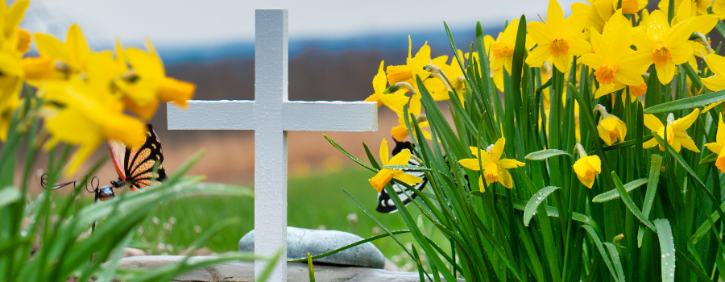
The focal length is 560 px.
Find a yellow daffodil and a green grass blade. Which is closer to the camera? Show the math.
Yellow daffodil: pixel (615, 58), depth ≈ 42.7 cm
Green grass blade: pixel (350, 246), depth ≈ 51.5 cm
Compare the depths: 42.7 < 51.5
Closer: yellow daffodil
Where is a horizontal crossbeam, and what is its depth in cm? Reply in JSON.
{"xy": [291, 113], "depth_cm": 58.8}
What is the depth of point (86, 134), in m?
0.243
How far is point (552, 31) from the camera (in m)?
0.453
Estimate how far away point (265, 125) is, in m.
0.591
